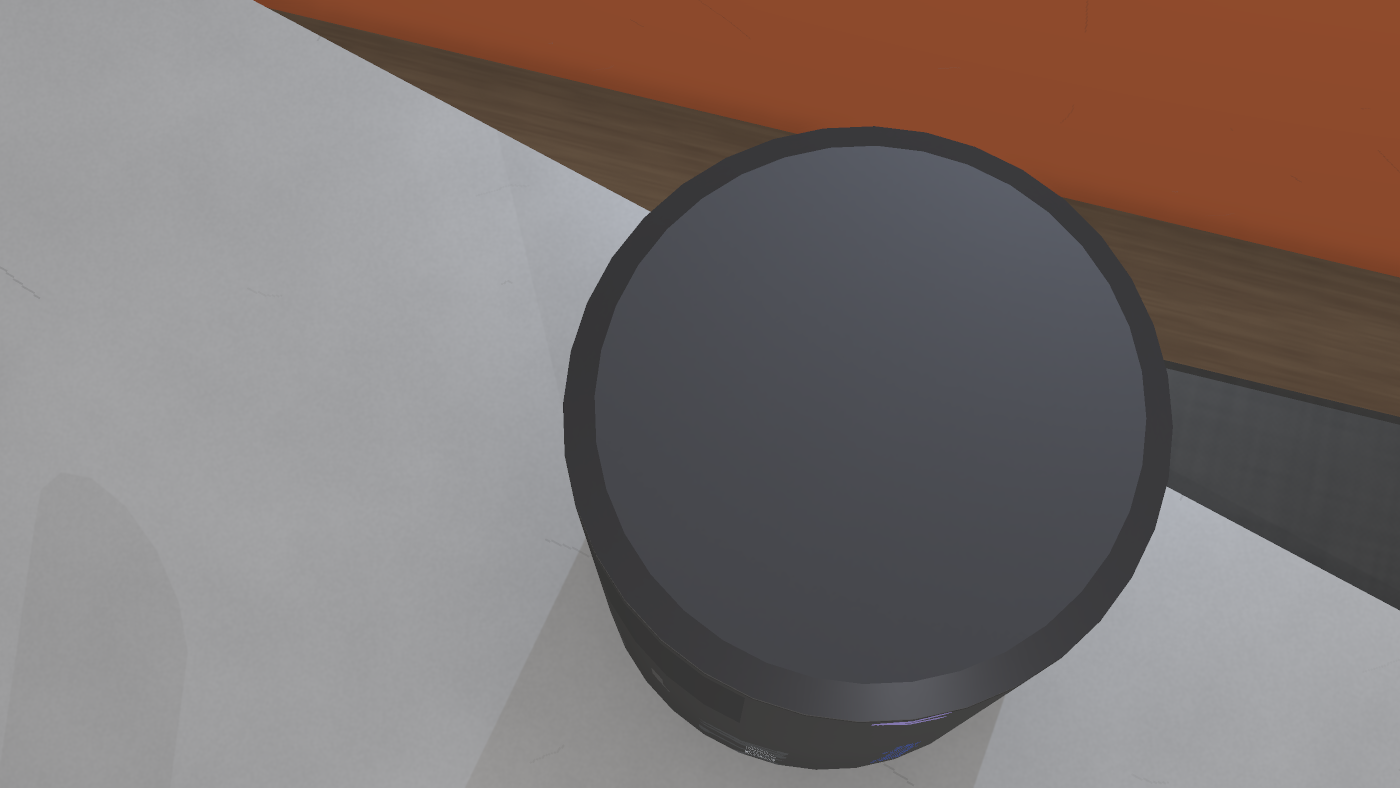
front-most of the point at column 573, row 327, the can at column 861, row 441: The can at column 861, row 441
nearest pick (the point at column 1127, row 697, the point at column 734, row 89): The point at column 1127, row 697
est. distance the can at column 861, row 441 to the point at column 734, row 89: 96 cm
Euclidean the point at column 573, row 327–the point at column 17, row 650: 11 cm
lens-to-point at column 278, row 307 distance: 37 cm
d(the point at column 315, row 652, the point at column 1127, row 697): 14 cm
